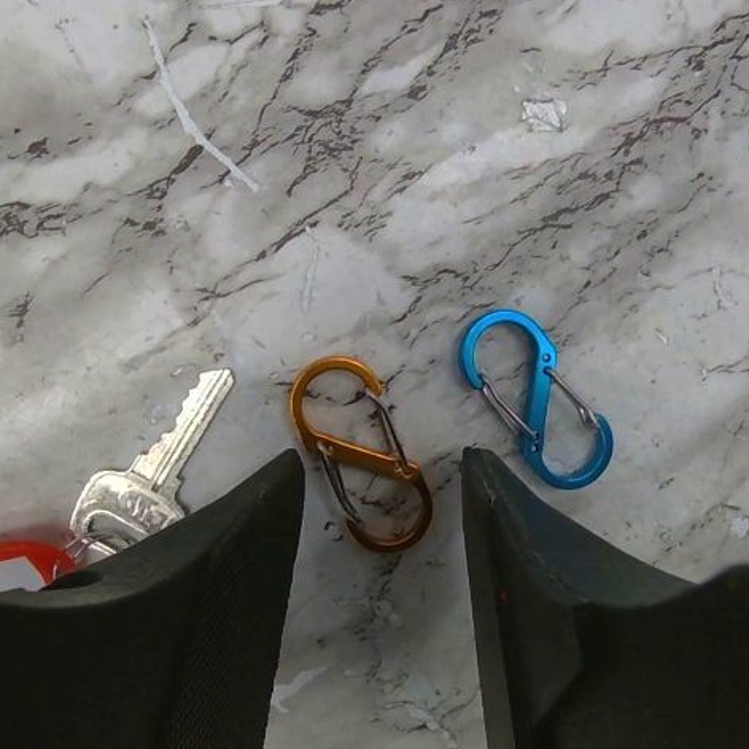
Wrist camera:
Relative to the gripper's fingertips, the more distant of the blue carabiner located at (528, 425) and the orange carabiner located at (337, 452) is the blue carabiner.
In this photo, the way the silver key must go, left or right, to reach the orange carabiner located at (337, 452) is right.
